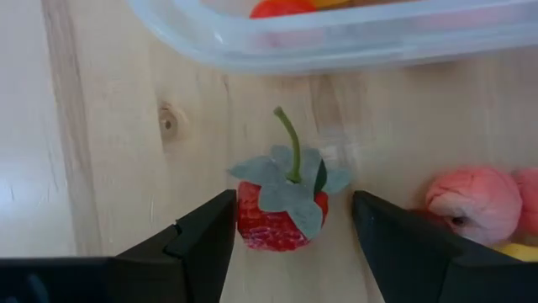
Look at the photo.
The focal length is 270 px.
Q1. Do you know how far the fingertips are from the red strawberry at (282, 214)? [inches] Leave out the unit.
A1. 1.0

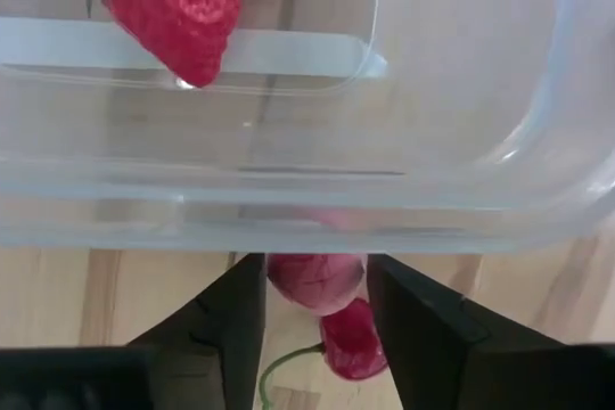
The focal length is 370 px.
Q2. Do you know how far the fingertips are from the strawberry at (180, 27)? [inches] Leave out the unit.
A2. 2.9

